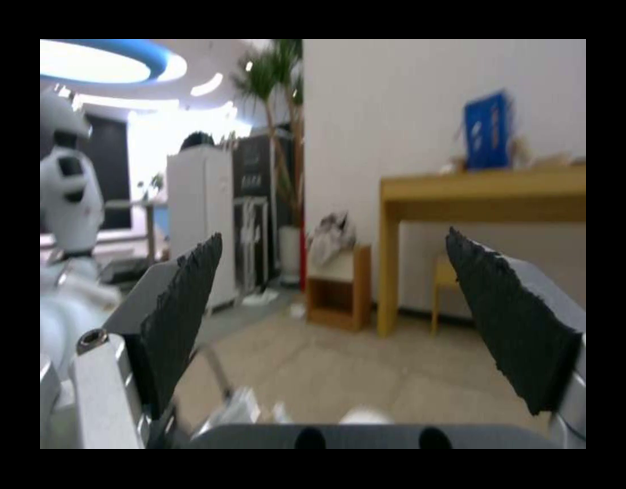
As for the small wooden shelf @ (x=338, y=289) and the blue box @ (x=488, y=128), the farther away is the small wooden shelf.
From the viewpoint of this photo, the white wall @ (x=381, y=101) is 2.12 m away.
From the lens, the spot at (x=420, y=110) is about 1.97 m away.
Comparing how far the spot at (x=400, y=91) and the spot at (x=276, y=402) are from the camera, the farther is the spot at (x=400, y=91).
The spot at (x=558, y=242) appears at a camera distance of 1.66 m.
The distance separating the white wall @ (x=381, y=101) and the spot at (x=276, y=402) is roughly 1.76 m.
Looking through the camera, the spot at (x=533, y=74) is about 1.64 m away.
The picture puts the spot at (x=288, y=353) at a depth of 1.62 m.
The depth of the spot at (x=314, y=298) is 2.01 m.
